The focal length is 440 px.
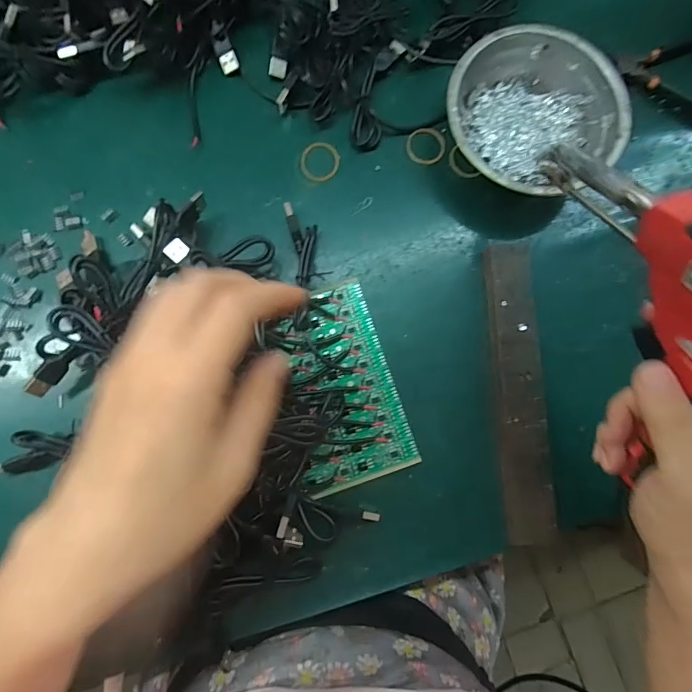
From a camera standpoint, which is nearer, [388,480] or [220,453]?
[220,453]

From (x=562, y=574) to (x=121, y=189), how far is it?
1236mm

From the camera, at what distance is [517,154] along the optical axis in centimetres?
33.3

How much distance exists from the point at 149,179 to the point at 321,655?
368 mm

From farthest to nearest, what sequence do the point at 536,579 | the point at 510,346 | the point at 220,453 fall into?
the point at 536,579, the point at 510,346, the point at 220,453

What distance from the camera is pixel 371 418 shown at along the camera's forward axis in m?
0.313

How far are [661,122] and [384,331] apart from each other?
0.285m

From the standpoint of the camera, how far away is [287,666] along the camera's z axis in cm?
29.8

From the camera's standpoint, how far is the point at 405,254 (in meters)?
0.333

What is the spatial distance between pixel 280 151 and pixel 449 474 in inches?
10.80

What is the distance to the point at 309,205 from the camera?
1.100ft

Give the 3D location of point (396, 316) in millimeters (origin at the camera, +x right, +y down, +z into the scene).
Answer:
(38, -22, 326)

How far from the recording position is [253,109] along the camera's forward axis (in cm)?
34.2

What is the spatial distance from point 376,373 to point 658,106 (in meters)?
0.315

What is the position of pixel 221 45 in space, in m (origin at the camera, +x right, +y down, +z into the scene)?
(-0.095, -0.227, 0.330)

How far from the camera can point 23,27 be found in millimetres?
319

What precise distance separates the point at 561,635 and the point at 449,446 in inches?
39.56

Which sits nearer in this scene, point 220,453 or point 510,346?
point 220,453

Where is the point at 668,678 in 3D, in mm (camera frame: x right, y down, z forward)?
(191, 197, 258)

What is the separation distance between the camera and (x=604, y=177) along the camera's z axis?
0.226m

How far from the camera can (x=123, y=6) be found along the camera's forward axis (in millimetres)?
316

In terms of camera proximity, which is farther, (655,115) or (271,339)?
(655,115)

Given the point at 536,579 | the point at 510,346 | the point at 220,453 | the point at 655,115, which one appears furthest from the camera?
the point at 536,579
